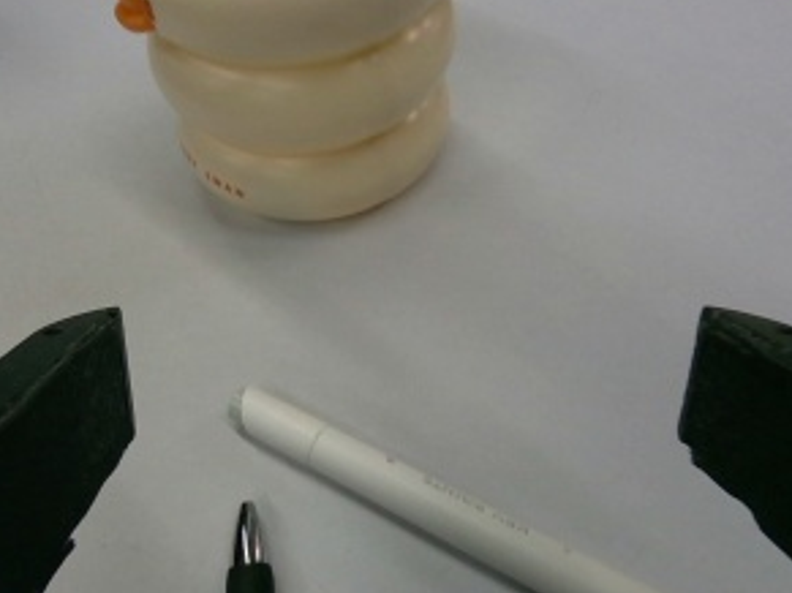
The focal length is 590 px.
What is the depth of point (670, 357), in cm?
17.8
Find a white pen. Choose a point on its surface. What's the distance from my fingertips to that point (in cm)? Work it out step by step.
Where the fingertips would meet: pixel (397, 322), depth ≈ 11.2 cm
White pen: pixel (415, 499), depth ≈ 15.1 cm
Ahead = object depth − fingertip depth = 15.1 − 11.2 = 3.9 cm
Right of the fingertips ≈ 0.8 cm
Down from the fingertips ≈ 4.7 cm
Distance = √(ahead² + right² + down²) = √(3.9² + 0.8² + 4.7²) = 6.2 cm
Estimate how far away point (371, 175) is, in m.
0.198
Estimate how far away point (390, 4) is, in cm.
15.3
